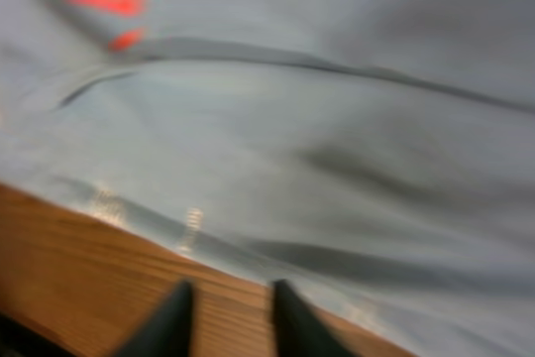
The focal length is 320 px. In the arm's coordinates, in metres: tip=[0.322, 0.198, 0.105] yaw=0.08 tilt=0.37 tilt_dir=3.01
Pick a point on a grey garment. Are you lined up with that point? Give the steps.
Grey garment: at (308, 139)
Where the gripper would land: (300, 175)
Gap right in the picture ~ 0.004 m
Gap up in the picture ~ 0.023 m
Picture right, in the arm's axes = (cos(yaw), sin(yaw)) = (cos(0.08), sin(0.08)) = (0.997, 0.080)
Picture up, in the arm's axes = (-sin(yaw), cos(yaw)) = (-0.080, 0.997)
Move = gap right * picture right + gap up * picture up = 0.004 * (0.997, 0.080) + 0.023 * (-0.080, 0.997) = (0.002, 0.023) m
New position = tip + move = (0.322, 0.198) + (0.002, 0.023) = (0.324, 0.221) m
Distance to move = sqrt(0.002**2 + 0.023**2) = 0.023 m
Lined up (within 0.02 m)? 0.023 >= 0.02, so no
